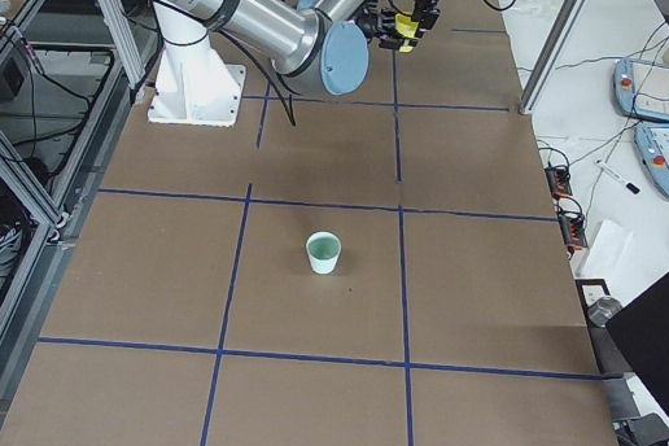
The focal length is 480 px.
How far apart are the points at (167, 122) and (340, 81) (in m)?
0.78
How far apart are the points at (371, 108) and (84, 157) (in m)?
1.59
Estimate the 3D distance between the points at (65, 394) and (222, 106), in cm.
87.0
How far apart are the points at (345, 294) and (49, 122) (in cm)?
205.4
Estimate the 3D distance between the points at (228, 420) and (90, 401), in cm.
28.4
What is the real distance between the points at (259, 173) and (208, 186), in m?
0.14
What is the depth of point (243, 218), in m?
1.22
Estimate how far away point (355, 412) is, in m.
0.95
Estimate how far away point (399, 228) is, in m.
1.21
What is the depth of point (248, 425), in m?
0.94
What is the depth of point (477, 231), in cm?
120.0
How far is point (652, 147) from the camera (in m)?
1.46
